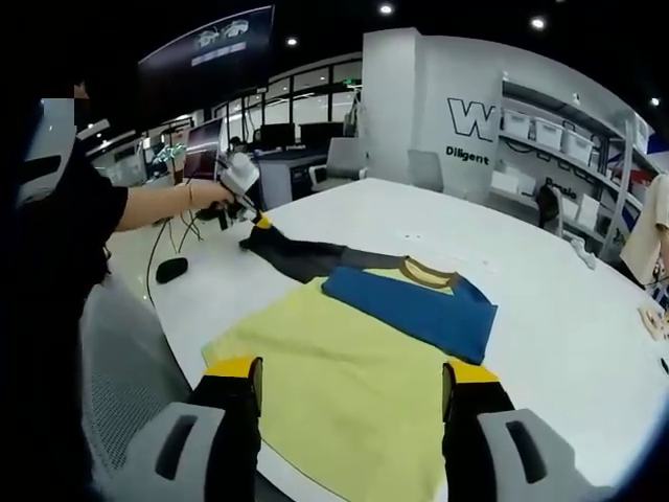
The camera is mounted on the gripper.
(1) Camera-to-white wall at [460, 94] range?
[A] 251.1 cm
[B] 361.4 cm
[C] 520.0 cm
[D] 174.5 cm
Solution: [D]
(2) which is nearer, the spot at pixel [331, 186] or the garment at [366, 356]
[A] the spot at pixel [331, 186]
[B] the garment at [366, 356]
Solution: [B]
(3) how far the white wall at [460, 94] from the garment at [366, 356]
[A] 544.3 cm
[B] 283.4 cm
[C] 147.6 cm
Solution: [B]
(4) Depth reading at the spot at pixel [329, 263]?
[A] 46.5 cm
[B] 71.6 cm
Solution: [A]
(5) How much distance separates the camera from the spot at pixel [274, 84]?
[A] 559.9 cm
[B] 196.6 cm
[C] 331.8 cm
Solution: [C]
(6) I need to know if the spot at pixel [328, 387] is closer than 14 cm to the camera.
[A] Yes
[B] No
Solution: [B]
